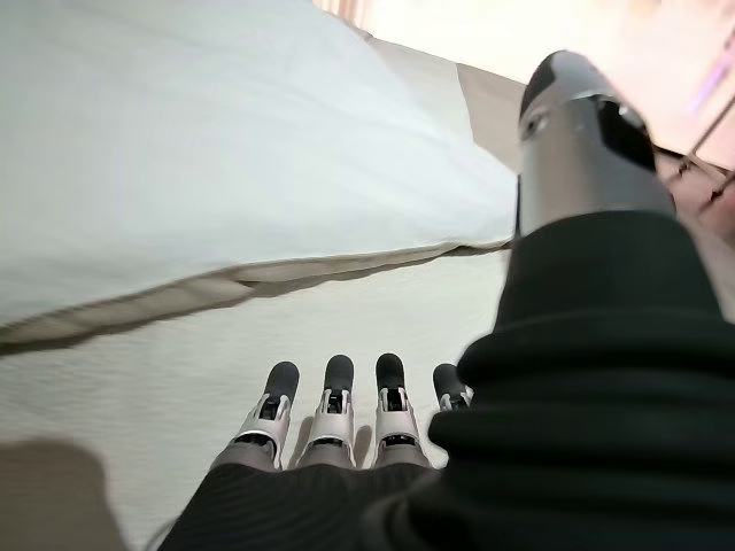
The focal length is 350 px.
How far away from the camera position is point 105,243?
256 millimetres

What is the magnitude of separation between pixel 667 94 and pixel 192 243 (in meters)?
3.695

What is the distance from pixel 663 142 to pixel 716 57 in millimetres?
624

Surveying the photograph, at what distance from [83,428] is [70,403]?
0.021 metres

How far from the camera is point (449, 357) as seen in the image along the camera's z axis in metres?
0.292

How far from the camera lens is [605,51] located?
261.4cm

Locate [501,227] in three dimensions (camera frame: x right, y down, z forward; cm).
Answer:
(15.6, -5.5, 39.4)

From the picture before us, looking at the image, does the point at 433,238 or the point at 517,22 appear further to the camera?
the point at 517,22

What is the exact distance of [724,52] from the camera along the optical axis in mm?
2448

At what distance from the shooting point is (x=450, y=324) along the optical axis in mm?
313

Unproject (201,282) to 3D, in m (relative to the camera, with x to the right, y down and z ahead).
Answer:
(-0.126, 0.005, 0.281)

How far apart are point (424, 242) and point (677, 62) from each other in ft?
11.375

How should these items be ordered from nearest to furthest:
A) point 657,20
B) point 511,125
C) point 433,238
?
point 433,238 → point 511,125 → point 657,20

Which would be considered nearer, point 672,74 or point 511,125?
point 511,125

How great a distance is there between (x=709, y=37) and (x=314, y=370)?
3674mm

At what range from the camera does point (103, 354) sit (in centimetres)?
27.2

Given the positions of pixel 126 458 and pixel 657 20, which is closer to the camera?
pixel 126 458

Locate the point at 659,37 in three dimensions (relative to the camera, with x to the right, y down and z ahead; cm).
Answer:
(209.4, -167.8, 248.5)

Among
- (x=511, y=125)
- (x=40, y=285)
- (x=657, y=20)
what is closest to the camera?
(x=40, y=285)

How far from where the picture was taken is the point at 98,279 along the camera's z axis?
0.842 feet

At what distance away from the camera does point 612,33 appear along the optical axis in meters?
2.538

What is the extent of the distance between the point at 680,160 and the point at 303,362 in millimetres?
3886

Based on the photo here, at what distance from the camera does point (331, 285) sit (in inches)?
12.41
